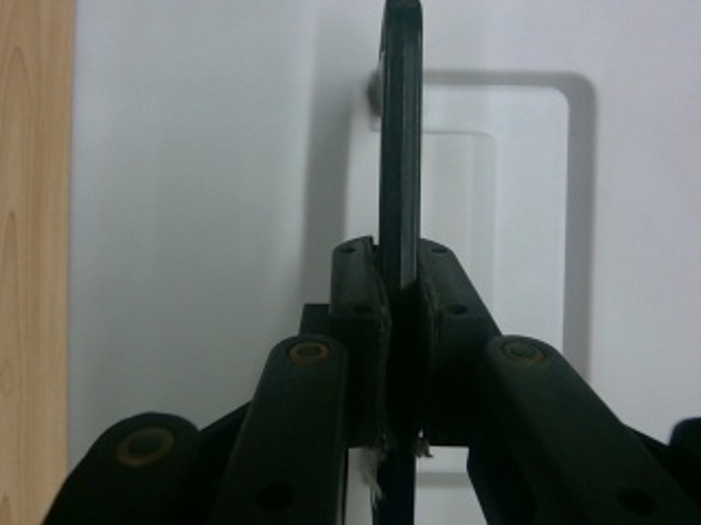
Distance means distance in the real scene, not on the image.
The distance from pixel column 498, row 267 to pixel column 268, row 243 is seven centimetres.
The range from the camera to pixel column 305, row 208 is thirteen centimetres.
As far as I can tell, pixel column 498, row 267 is fourteen centimetres from the camera.
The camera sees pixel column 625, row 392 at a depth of sixteen centimetres.
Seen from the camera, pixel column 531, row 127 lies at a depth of thirteen centimetres.
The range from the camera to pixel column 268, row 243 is thirteen centimetres.
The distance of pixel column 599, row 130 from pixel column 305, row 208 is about nine centimetres.
